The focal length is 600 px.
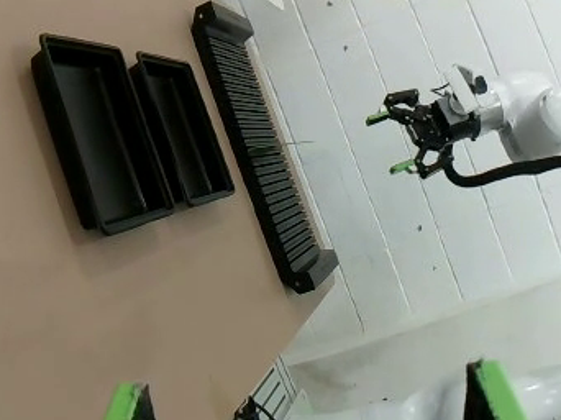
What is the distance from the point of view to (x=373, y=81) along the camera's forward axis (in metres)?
2.05

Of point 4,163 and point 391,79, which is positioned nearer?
point 4,163

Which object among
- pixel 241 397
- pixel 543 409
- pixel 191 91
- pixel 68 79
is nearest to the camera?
pixel 68 79

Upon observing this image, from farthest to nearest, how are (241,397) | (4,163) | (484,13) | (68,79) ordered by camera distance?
(484,13) → (241,397) → (68,79) → (4,163)

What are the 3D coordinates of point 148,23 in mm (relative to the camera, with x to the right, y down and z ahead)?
(-182, -250, 766)

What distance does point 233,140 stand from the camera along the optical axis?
90.4cm

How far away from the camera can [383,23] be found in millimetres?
2014

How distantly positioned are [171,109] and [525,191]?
1515mm

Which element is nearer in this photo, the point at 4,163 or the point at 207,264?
the point at 4,163

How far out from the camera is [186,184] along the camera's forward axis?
0.72 meters

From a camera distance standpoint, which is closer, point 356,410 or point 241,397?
point 241,397

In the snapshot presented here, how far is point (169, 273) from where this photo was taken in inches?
24.53

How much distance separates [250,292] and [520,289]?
1.42 m

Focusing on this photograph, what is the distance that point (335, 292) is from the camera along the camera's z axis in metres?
2.17

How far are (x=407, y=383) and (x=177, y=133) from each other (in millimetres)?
1626

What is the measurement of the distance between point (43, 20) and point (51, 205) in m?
0.20

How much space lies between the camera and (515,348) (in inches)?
75.53

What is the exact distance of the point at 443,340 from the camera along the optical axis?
2015 mm

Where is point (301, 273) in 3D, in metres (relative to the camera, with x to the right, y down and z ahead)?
(0.031, 0.097, 0.908)

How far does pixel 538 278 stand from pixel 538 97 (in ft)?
3.93

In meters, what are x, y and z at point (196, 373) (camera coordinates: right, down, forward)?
(-0.090, 0.170, 0.601)

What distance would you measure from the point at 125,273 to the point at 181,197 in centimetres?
13.8

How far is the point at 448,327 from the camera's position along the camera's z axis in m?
2.01
